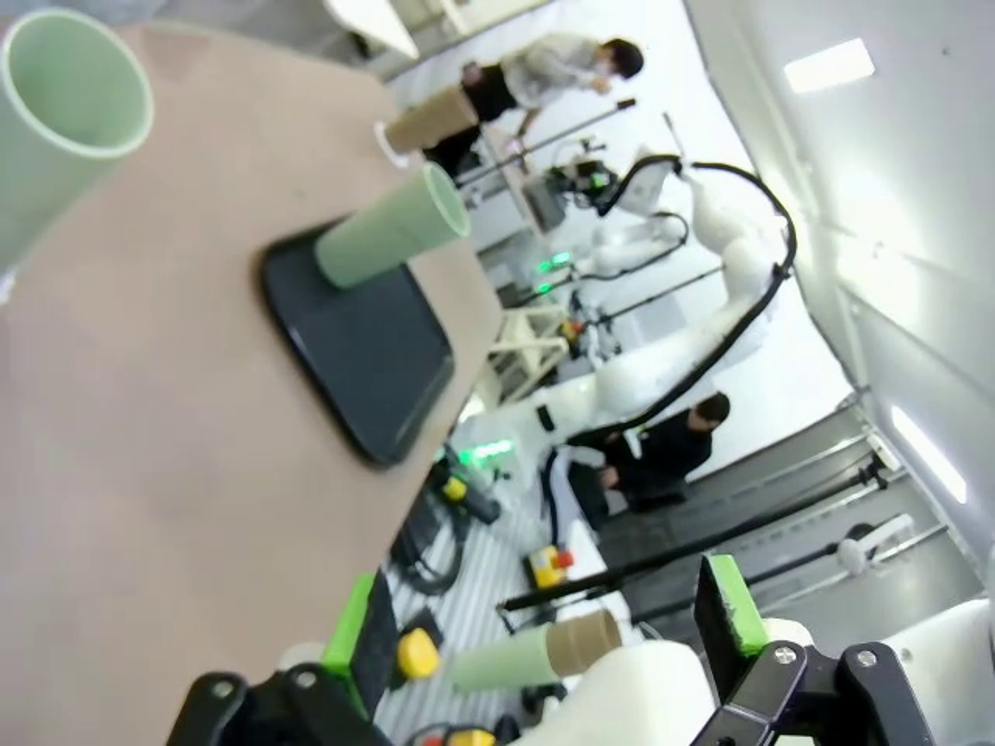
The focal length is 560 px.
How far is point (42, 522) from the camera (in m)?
0.228
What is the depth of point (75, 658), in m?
0.213
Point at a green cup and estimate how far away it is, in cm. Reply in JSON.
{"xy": [423, 213], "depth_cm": 55.0}
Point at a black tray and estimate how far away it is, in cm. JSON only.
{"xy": [370, 345], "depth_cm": 64.9}
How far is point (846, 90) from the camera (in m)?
2.325
